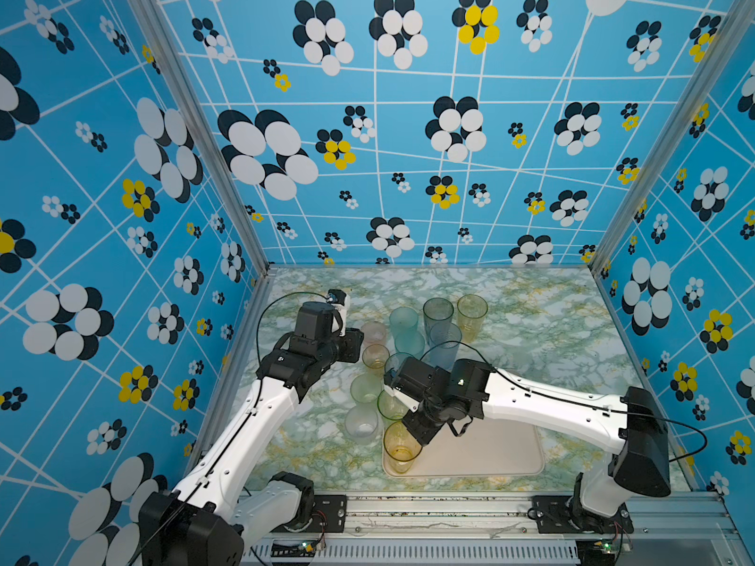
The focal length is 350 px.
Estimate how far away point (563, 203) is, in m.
1.076
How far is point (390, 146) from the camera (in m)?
0.944
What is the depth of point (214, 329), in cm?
98.3
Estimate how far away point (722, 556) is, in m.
0.707
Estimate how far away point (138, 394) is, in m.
0.711
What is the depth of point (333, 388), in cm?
94.3
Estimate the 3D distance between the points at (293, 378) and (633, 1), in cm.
97.8
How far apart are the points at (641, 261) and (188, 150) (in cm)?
127.7
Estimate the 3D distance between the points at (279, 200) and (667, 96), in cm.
106.4
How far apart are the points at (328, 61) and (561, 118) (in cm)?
58.5
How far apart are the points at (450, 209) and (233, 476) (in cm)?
90.4
